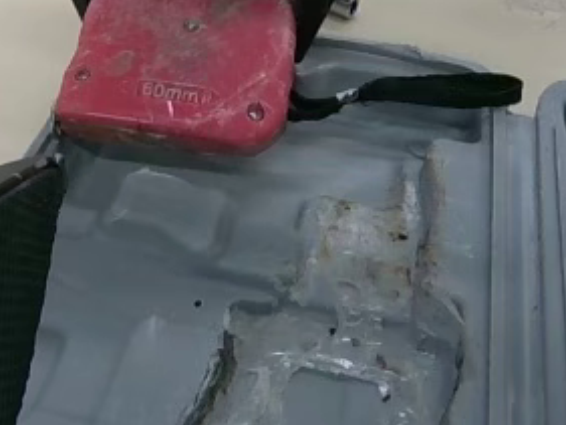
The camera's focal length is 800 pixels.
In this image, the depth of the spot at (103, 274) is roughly 18.5 cm.
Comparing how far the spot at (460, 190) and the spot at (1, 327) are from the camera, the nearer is the spot at (1, 327).
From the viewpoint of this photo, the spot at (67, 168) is 20.4 cm away.
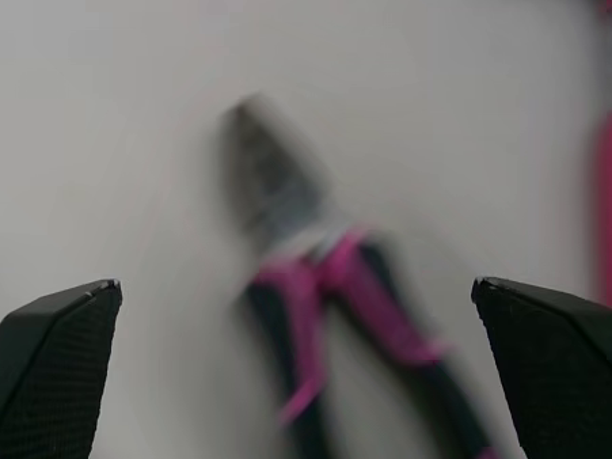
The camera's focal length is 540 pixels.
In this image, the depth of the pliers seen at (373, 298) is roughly 14.9 cm.
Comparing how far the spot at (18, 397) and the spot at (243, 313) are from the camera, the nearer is the spot at (18, 397).
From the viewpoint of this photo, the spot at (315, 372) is 13.6 cm away.
